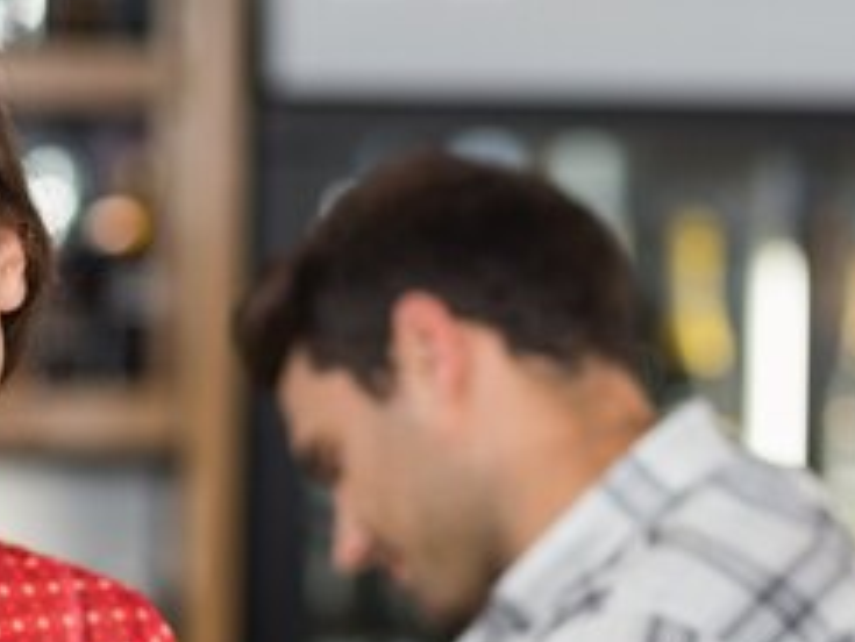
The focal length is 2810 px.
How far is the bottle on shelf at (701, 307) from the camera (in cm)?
401.2
